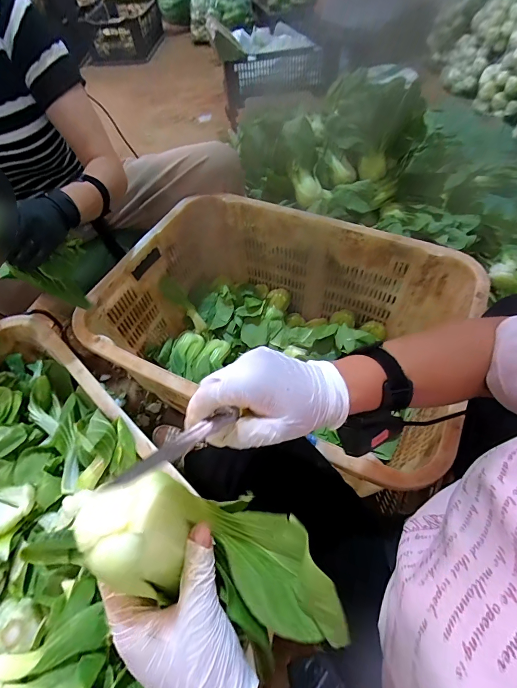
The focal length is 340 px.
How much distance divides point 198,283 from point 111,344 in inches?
18.67

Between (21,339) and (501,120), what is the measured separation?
204.6 cm

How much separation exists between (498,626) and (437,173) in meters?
0.933

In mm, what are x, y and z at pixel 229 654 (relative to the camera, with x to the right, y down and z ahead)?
(-18, 193, 212)

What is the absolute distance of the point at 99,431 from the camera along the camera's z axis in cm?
46.8

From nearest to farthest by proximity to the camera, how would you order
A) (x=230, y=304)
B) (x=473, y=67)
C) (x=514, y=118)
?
(x=230, y=304), (x=514, y=118), (x=473, y=67)

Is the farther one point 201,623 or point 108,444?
point 108,444

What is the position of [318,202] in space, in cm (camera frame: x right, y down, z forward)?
(14.2, -33.5, 80.5)

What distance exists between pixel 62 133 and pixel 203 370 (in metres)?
0.545

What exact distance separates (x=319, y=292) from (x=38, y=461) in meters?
0.711

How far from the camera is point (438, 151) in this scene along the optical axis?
31.86 inches

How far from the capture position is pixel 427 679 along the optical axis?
0.197 meters

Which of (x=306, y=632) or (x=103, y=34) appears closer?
(x=306, y=632)

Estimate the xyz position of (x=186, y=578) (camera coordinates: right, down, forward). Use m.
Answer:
(-0.046, 0.150, 0.218)

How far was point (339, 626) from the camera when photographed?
0.232 metres

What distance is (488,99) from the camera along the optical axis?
155.4cm

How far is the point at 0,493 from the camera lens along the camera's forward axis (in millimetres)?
485

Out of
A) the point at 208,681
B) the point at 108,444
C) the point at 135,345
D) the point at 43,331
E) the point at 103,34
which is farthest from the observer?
the point at 103,34

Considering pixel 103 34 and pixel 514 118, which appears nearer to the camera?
pixel 514 118

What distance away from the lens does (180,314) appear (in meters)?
0.913

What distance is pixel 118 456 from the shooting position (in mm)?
479

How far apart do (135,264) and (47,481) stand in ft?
1.443

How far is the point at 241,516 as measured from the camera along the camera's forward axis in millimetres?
253
